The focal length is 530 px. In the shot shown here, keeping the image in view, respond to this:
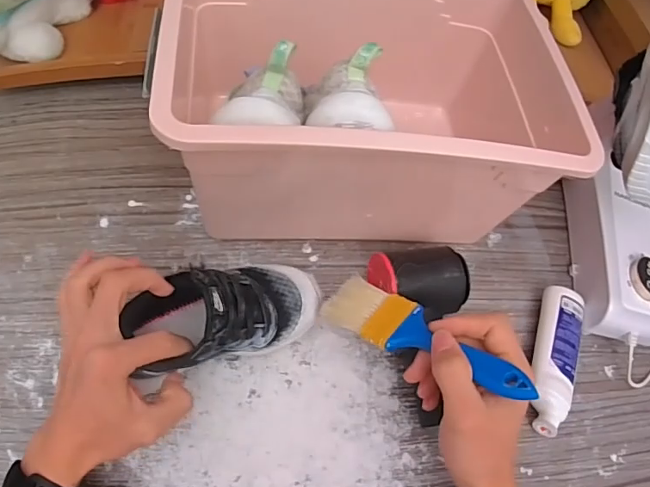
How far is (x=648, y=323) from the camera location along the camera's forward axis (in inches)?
17.67

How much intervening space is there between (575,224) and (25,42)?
2.005 ft

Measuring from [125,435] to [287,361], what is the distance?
161mm

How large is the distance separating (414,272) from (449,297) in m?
0.04

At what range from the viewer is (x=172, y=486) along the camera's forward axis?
0.37m

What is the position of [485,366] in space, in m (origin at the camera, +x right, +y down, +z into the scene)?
(0.103, 0.075, 0.318)

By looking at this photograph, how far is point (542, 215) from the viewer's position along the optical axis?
0.55 metres

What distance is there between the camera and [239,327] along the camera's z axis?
0.37 m

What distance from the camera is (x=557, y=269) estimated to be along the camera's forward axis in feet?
1.72

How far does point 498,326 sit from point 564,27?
20.21 inches

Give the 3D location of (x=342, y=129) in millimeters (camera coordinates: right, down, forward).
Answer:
(12, -71, 323)

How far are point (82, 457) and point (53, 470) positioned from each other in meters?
0.03

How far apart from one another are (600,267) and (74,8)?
61.5 centimetres

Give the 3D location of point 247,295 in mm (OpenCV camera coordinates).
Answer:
(-57, 38, 383)

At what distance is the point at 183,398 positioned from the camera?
1.113 ft

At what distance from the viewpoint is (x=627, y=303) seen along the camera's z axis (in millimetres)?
444

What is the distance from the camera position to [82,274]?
33.5cm

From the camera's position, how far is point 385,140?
32.5cm
